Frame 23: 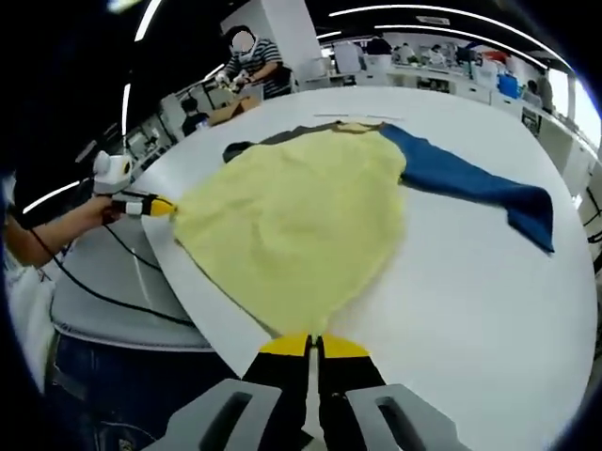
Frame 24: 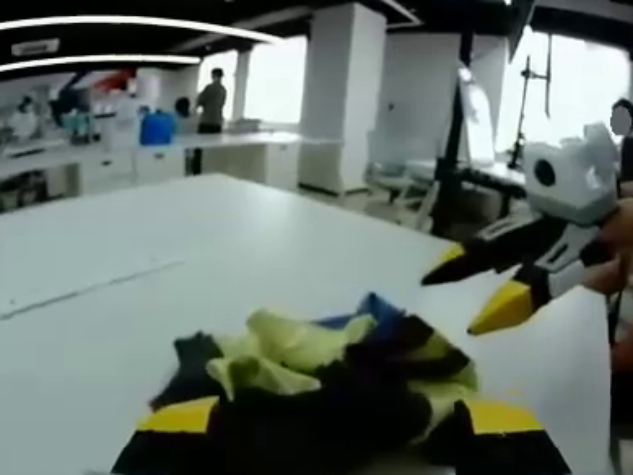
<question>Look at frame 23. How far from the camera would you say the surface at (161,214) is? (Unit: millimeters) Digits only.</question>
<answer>284</answer>
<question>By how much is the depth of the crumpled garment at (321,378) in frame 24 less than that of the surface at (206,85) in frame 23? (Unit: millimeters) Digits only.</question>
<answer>3295</answer>
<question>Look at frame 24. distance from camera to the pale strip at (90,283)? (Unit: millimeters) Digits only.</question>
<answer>401</answer>
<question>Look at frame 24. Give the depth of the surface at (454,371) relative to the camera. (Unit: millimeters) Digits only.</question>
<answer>211</answer>
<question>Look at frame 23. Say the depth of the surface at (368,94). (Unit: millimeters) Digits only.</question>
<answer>616</answer>
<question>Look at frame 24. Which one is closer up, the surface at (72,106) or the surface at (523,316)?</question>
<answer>surface at (523,316)</answer>
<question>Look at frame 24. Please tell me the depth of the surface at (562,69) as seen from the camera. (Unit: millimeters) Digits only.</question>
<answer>2993</answer>
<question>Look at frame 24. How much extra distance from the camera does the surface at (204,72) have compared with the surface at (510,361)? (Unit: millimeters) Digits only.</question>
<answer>5473</answer>
